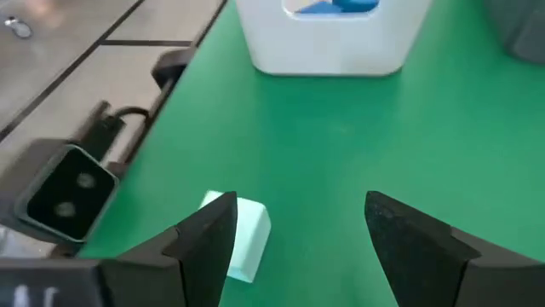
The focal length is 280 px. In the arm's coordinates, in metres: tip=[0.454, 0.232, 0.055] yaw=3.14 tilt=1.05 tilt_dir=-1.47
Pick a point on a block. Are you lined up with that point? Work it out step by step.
Block: pixel (248, 234)
Spot straight below the gripper: (309, 247)
Offset right in the picture ≈ -0.027 m
Offset up in the picture ≈ -0.002 m
Picture right, in the arm's axes = (cos(yaw), sin(yaw)) = (cos(3.14), sin(3.14)) = (-1.000, 0.002)
Picture up, in the arm's axes = (-sin(yaw), cos(yaw)) = (-0.002, -1.000)
Move = offset right · picture right + offset up · picture up = -0.027 · (-1.000, 0.002) + (-0.002) · (-0.002, -1.000) = (0.027, 0.002) m
New position = tip + move = (0.454, 0.232) + (0.027, 0.002) = (0.481, 0.234) m
Distance to move = √(0.027² + 0.002²) = 0.027 m
Lined up (within 0.02 m)? 0.027 ≥ 0.02, so no
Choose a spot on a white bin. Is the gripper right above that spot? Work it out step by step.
White bin: pixel (324, 43)
Spot straight below the gripper: (309, 247)
Offset right in the picture ≈ 0.023 m
Offset up in the picture ≈ 0.119 m
Picture right, in the arm's axes = (cos(yaw), sin(yaw)) = (cos(3.14), sin(3.14)) = (-1.000, 0.002)
Picture up, in the arm's axes = (-sin(yaw), cos(yaw)) = (-0.002, -1.000)
Move = offset right · picture right + offset up · picture up = 0.023 · (-1.000, 0.002) + 0.119 · (-0.002, -1.000) = (-0.023, -0.119) m
New position = tip + move = (0.454, 0.232) + (-0.023, -0.119) = (0.431, 0.113) m
Distance to move = √((-0.023)² + (-0.119)²) = 0.121 m
Lined up (within 0.02 m)? 0.121 ≥ 0.02, so no
